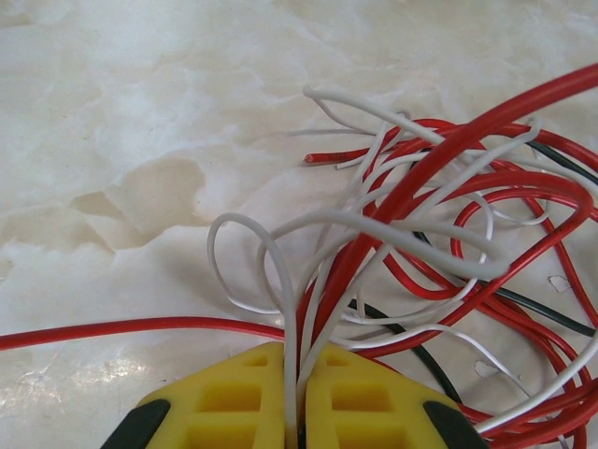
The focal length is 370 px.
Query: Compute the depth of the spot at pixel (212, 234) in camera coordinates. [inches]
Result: 4.7
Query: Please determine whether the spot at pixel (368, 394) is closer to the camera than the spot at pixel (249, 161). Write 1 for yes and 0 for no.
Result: 1
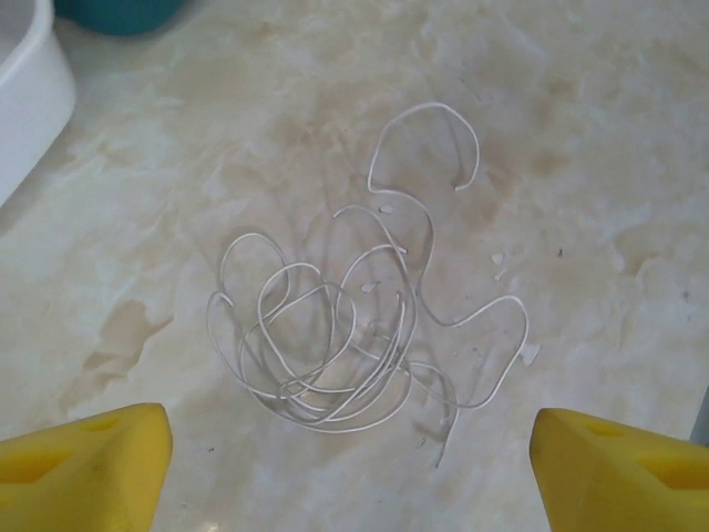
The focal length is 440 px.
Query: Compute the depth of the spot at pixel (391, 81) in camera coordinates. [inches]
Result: 11.7
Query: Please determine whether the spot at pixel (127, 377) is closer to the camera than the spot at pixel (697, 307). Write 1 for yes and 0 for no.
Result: 1
